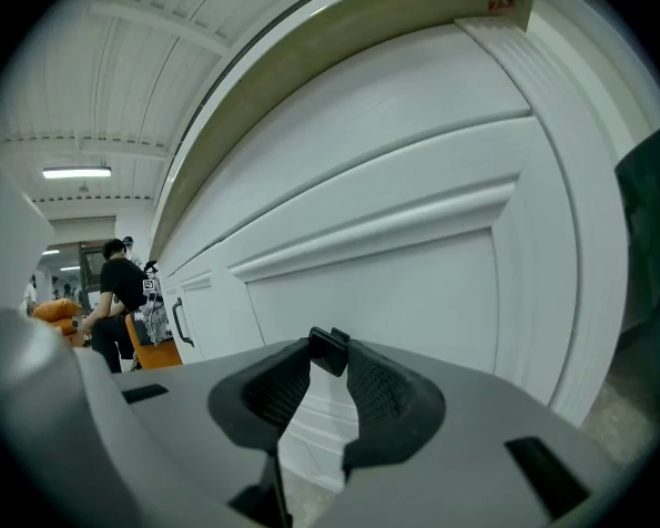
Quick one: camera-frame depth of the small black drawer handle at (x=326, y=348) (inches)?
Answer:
Approximately 4.3in.
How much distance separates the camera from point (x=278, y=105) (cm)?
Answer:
Approximately 10.8cm.
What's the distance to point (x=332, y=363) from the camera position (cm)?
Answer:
Approximately 11.0cm.
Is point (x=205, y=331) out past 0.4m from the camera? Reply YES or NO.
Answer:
NO.
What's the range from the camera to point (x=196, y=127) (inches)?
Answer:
Approximately 4.3in.
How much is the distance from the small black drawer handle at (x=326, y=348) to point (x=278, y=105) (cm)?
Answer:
Approximately 19.9cm.
